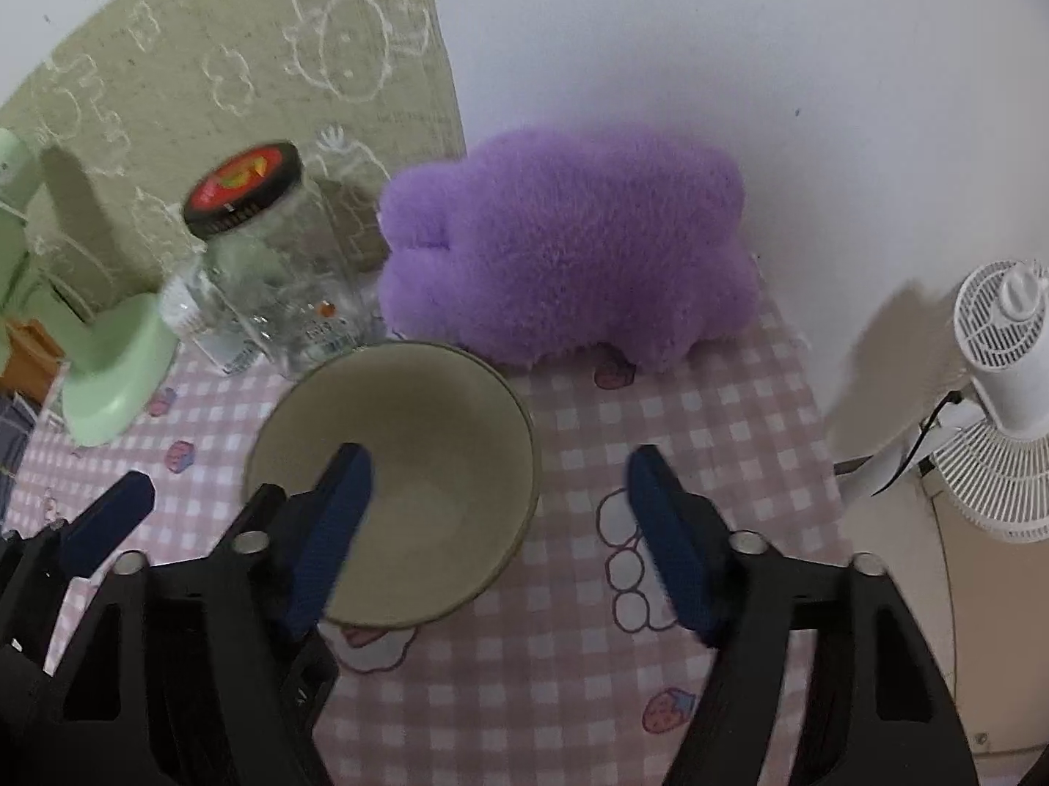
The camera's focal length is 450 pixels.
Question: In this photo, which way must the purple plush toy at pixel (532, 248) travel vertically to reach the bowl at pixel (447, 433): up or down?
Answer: down

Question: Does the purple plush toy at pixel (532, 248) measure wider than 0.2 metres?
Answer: no

